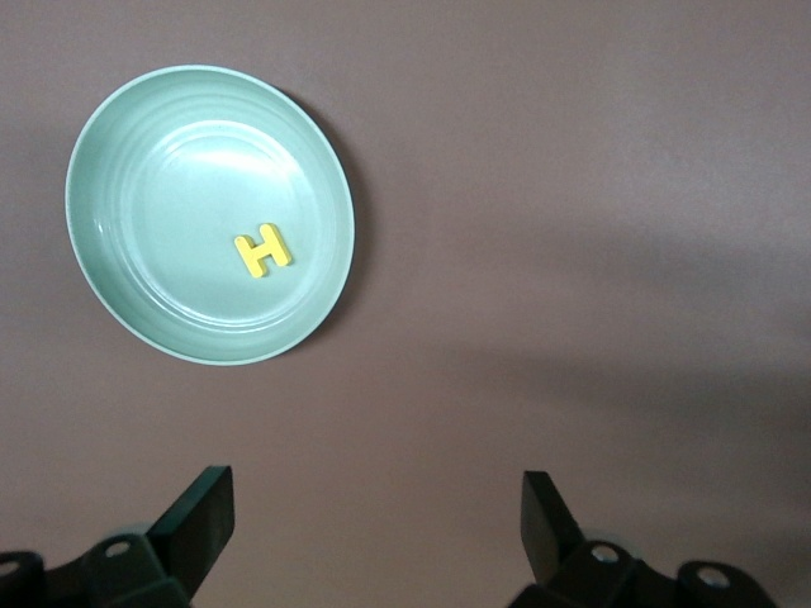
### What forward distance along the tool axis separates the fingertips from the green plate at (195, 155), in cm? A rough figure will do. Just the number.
19

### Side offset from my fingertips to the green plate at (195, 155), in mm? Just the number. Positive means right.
-138

